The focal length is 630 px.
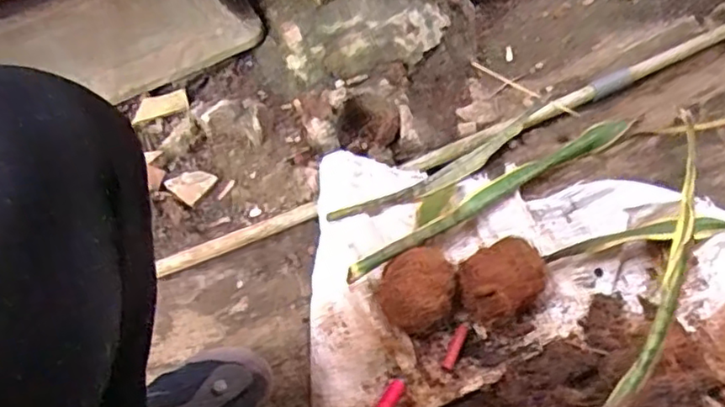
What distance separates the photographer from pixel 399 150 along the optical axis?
2.815 feet

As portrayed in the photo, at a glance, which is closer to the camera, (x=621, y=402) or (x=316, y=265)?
(x=621, y=402)

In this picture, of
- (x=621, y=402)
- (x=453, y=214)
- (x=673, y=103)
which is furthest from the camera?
(x=673, y=103)

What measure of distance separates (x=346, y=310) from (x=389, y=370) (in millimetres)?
87

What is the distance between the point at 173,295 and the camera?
78.4 cm

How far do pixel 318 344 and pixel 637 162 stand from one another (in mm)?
510

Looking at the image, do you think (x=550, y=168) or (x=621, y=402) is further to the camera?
(x=550, y=168)

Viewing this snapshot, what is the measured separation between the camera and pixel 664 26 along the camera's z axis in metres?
1.01

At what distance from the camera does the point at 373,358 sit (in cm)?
72.6

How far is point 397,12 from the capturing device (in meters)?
0.89

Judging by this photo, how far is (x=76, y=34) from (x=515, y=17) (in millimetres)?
662

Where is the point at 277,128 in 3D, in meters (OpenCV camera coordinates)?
(-0.117, -0.103, 0.866)

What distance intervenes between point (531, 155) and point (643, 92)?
0.21 metres

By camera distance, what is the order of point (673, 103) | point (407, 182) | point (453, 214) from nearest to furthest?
point (453, 214), point (407, 182), point (673, 103)

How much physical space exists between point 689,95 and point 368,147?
48.1cm

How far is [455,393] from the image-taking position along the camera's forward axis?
0.69m

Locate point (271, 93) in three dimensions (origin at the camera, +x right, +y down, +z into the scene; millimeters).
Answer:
(-130, -156, 896)

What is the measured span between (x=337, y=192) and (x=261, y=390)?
25.6 centimetres

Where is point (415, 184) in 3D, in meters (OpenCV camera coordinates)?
(0.069, -0.025, 0.824)

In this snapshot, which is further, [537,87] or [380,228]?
[537,87]

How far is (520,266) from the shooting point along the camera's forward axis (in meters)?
0.71

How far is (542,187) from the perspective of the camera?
837 millimetres

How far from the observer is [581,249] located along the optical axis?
2.516 ft
